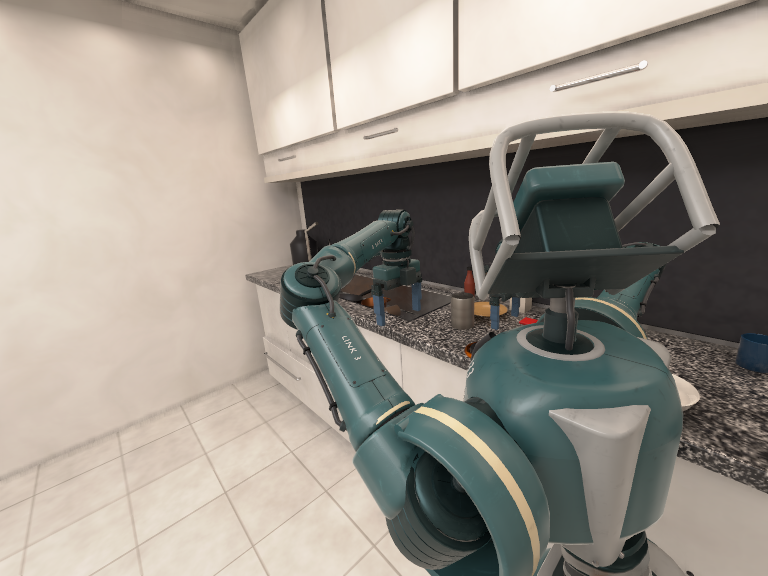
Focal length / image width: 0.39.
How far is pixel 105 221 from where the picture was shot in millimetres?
1990

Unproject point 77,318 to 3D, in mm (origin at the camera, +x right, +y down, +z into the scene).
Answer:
(-1881, 187, 1978)

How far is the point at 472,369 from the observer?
1.479 ft

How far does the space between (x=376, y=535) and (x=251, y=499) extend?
0.68 meters

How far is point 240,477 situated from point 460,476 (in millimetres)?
1956

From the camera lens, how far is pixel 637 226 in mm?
1119

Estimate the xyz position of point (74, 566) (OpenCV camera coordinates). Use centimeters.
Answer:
(-133.5, 120.1, 139.1)

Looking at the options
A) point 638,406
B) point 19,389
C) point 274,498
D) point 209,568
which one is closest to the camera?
point 638,406

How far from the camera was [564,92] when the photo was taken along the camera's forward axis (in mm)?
942

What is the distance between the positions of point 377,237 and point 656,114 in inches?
30.80

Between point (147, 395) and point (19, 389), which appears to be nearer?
point (19, 389)

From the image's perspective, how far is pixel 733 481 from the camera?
679mm

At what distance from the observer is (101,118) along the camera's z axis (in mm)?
1901

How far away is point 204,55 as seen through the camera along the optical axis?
218.7cm

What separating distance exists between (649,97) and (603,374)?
855 mm

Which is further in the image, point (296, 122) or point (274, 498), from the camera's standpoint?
point (296, 122)

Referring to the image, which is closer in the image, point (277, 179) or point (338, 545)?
point (338, 545)

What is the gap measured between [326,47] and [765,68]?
1599 mm

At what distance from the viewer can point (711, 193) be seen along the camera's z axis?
970 mm

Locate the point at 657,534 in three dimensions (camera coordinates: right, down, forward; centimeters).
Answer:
(69.0, 62.2, 81.4)

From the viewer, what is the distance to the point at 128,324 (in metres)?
2.15

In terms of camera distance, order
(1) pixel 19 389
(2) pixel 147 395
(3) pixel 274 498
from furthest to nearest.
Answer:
(2) pixel 147 395, (1) pixel 19 389, (3) pixel 274 498

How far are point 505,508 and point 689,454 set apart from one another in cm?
71.9
